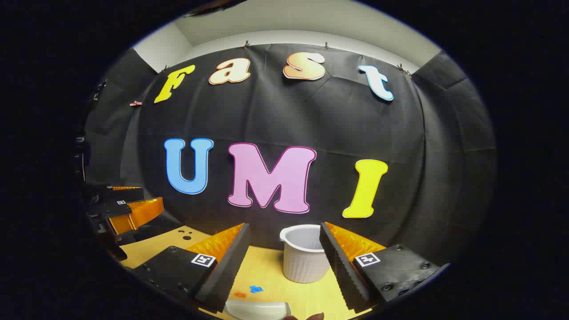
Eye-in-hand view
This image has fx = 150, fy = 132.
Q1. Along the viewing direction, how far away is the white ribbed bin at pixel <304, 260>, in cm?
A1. around 32.3 cm

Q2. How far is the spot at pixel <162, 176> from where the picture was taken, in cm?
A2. around 59.0 cm

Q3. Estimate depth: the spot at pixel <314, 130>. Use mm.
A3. around 553 mm

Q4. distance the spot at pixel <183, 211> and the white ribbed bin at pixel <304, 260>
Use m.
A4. around 0.710 m

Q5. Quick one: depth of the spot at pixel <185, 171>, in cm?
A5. around 58.5 cm

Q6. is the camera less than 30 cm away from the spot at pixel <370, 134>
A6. no

